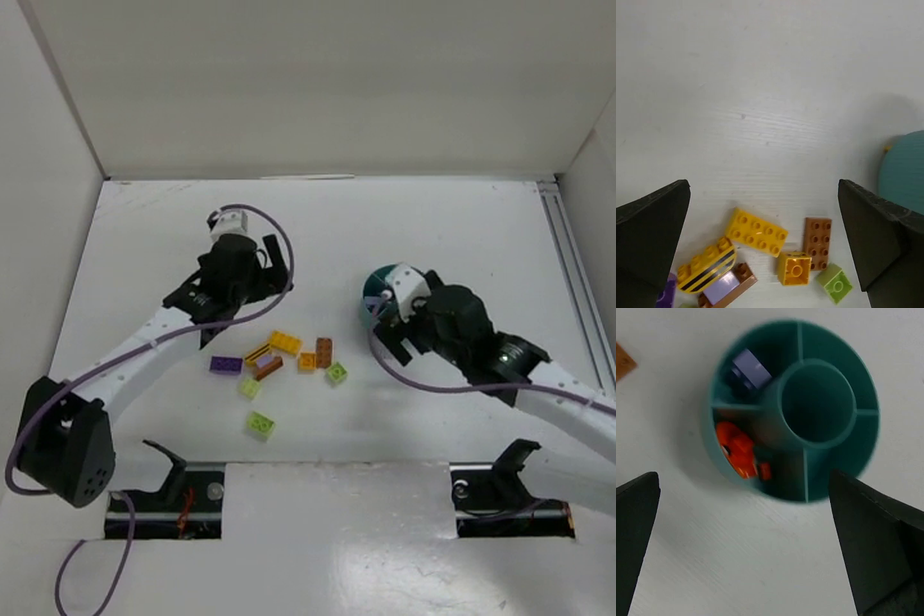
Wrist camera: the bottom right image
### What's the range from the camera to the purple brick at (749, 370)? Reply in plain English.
From the lens, the purple brick at (749, 370) is about 0.257 m away.

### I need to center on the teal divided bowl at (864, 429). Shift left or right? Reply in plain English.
Measured against the claw, the teal divided bowl at (864, 429) lies right.

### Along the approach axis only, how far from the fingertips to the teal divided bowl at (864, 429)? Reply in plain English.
Projected onto the approach axis, the distance from the fingertips to the teal divided bowl at (864, 429) comes to 0.093 m.

